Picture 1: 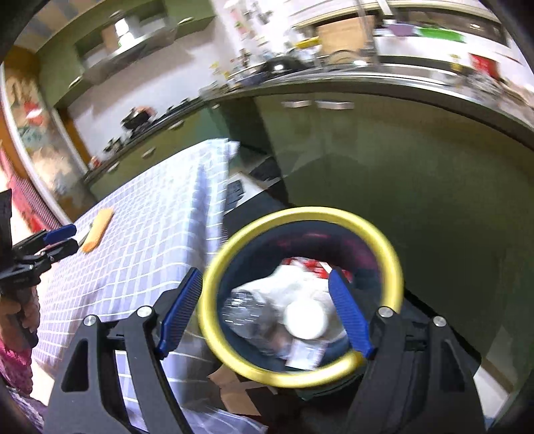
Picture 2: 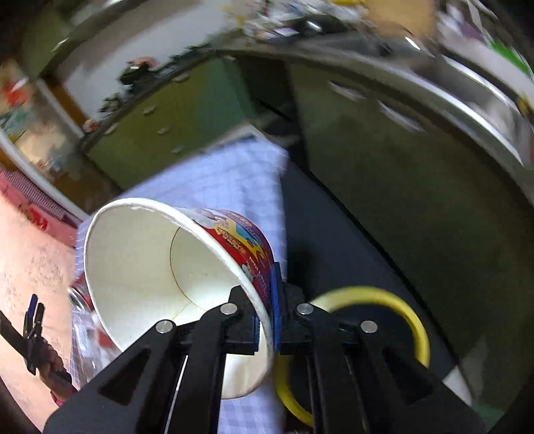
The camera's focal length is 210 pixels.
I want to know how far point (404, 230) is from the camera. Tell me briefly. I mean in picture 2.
Point (404, 230) is at a depth of 23.0 in.
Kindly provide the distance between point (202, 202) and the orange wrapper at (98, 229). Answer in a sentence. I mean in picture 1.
A straight line from point (202, 202) to the orange wrapper at (98, 229) would be 11.7 in long.
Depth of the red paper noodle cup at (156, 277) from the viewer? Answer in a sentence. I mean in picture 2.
The red paper noodle cup at (156, 277) has a depth from the camera of 5.9 in.
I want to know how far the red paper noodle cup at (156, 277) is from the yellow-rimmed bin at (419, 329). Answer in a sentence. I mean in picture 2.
Going straight from the red paper noodle cup at (156, 277) to the yellow-rimmed bin at (419, 329) covers 13.4 in.
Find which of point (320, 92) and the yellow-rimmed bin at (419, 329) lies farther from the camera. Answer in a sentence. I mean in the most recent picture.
Depth comparison of point (320, 92) and the yellow-rimmed bin at (419, 329): the farther is point (320, 92).
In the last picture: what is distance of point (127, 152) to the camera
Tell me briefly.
Point (127, 152) has a depth from the camera of 51.0 in.
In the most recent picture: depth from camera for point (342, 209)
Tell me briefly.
In camera coordinates, point (342, 209) has a depth of 41.0 in.
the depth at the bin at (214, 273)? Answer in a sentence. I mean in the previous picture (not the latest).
The bin at (214, 273) has a depth from the camera of 10.3 in.
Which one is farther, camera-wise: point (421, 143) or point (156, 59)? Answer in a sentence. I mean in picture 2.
Of the pair point (421, 143) and point (156, 59), the one farther out is point (156, 59).
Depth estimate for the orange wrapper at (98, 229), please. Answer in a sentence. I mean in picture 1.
The orange wrapper at (98, 229) lies at roughly 14.9 in from the camera.
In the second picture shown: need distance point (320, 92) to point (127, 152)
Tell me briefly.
The estimated distance from point (127, 152) to point (320, 92) is 57.4 in.
